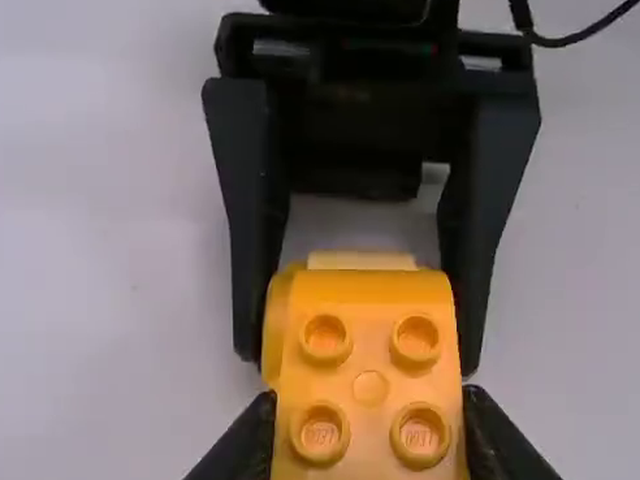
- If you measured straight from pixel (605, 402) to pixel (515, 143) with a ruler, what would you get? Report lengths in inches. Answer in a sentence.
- In the real scene, pixel (605, 402) and pixel (515, 143) are separated by 3.6 inches, point to point.
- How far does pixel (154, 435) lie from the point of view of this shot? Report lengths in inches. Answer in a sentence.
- From where the picture was taken, pixel (154, 435) is about 6.2 inches away.
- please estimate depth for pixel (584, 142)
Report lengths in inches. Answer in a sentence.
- The depth of pixel (584, 142) is 9.4 inches.
